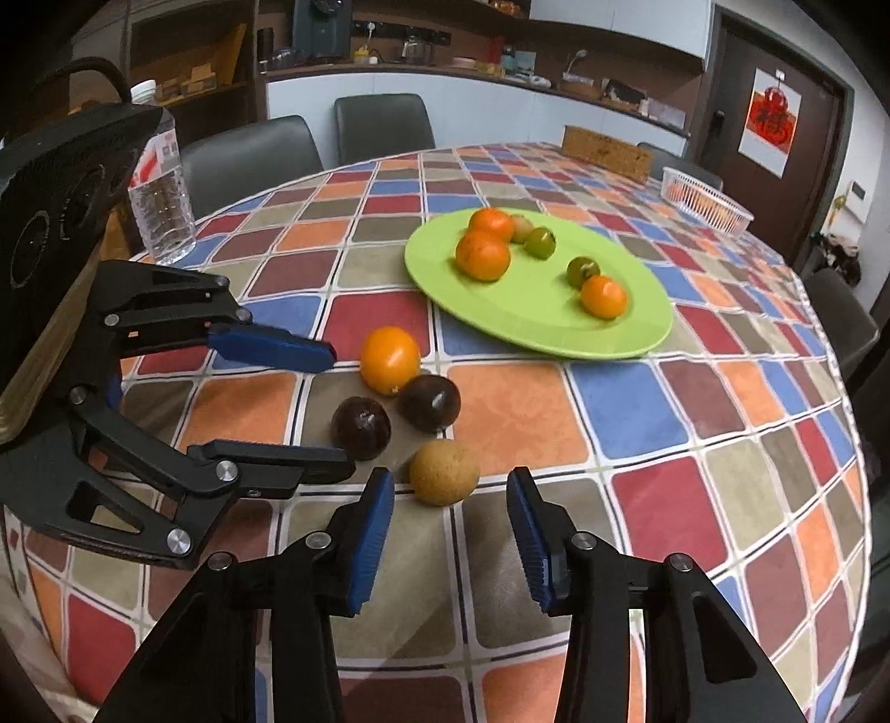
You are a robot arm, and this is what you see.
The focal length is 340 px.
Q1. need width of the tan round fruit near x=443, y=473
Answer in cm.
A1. 3 cm

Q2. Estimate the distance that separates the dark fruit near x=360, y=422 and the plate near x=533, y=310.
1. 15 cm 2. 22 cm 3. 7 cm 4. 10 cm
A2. 1.

